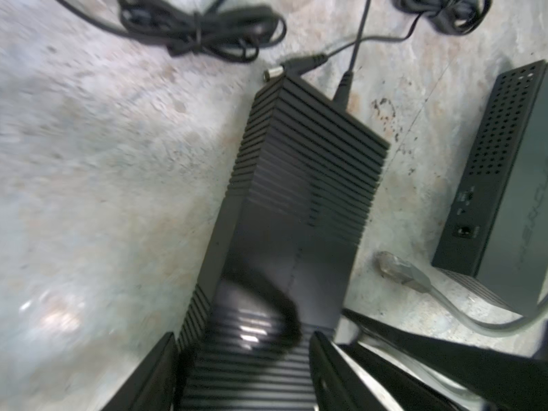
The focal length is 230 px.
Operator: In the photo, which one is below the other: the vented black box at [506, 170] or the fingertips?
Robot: The fingertips.
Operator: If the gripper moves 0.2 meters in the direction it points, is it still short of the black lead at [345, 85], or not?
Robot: No.
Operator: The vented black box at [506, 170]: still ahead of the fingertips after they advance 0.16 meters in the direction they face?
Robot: No.
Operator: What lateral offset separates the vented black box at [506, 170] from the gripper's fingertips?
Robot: Right: 0.184 meters.
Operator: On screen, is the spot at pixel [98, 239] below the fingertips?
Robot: No.
